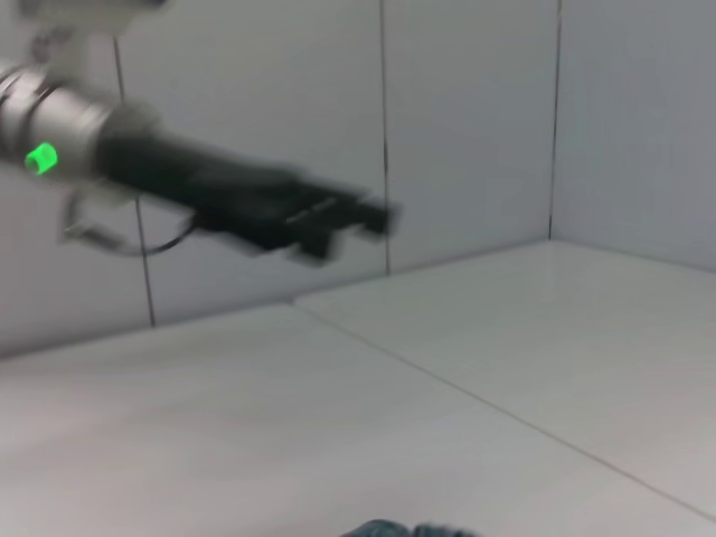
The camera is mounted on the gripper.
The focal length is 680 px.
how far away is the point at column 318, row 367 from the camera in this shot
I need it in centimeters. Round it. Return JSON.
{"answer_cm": 73}
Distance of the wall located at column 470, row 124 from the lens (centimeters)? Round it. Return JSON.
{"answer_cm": 103}
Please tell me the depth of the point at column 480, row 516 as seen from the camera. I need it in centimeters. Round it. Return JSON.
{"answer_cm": 48}
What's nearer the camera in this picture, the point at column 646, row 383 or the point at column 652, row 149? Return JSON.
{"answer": "point at column 646, row 383"}
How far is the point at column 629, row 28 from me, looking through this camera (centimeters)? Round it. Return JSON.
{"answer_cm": 103}
